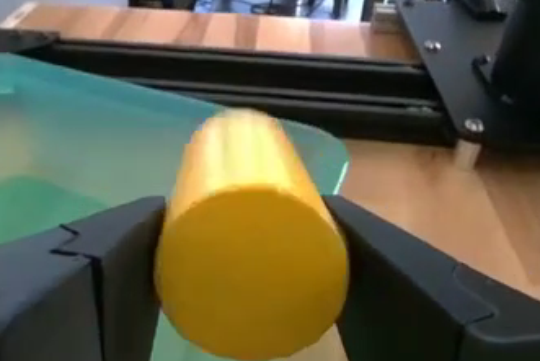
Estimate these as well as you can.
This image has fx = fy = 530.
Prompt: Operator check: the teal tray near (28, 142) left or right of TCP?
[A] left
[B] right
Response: [A]

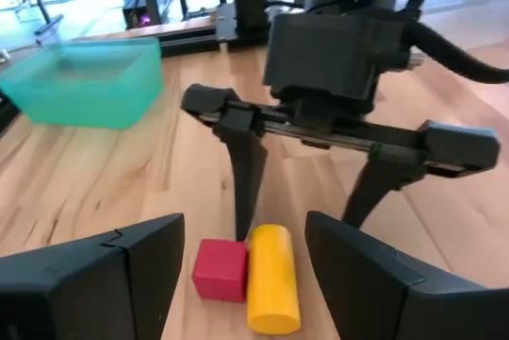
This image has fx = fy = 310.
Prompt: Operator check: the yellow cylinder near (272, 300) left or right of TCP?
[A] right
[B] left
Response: [A]

